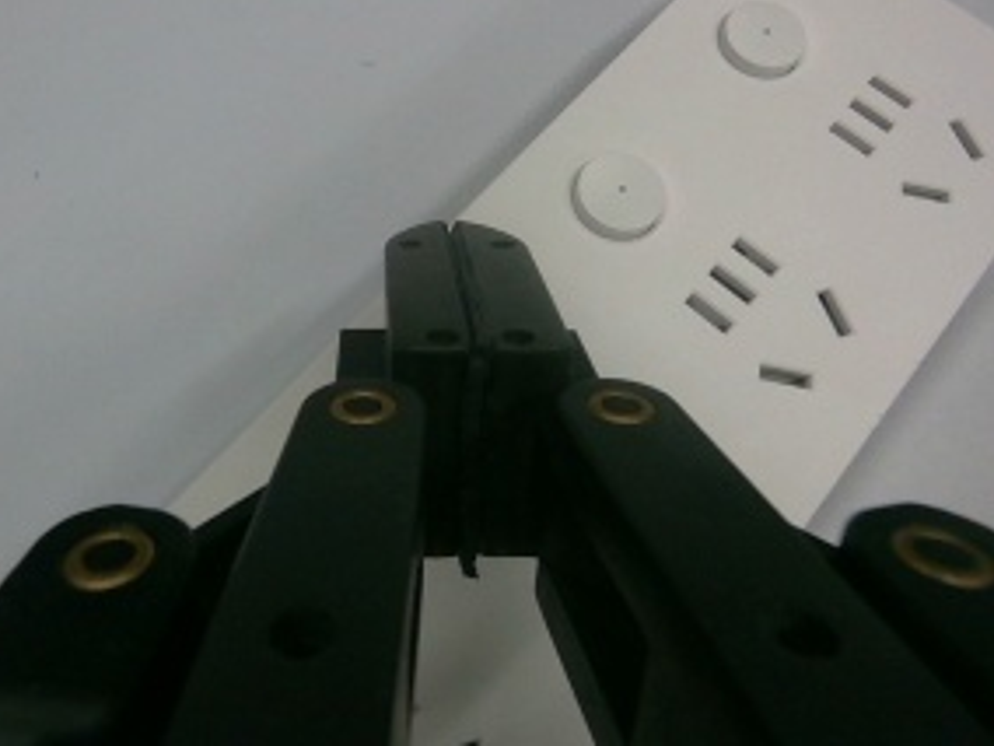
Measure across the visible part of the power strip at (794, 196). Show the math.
True size: about 6.9 cm
Edge pixels: (617, 57), (951, 318)
Apparent size = sqrt((951 - 617)^2 + (318 - 57)^2) = 424 px
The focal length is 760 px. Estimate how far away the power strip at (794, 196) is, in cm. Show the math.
Distance = focal length * true size / apparent size = 760 * 6.9 / 424 = 12.4 cm
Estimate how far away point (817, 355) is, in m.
0.117
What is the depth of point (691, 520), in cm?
6.1
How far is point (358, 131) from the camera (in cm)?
16.3
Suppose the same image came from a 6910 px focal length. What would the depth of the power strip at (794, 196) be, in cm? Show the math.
Distance = focal length * true size / apparent size = 6910 * 6.9 / 424 = 112.5 cm
